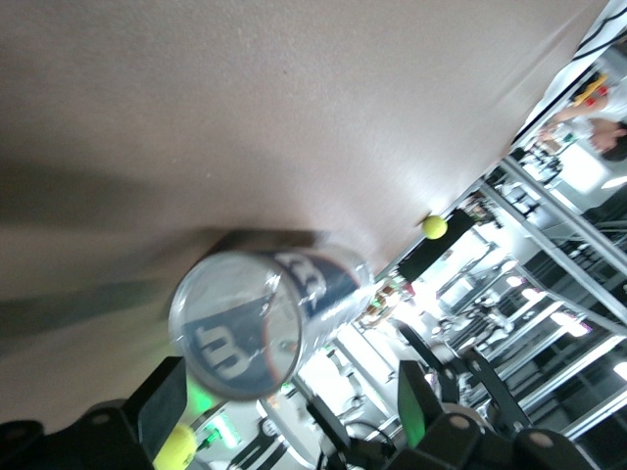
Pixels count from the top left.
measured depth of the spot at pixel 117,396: 27.2 centimeters
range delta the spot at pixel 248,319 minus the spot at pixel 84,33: 12.0 centimeters
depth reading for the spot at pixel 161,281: 18.5 centimeters
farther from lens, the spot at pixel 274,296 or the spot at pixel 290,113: the spot at pixel 274,296
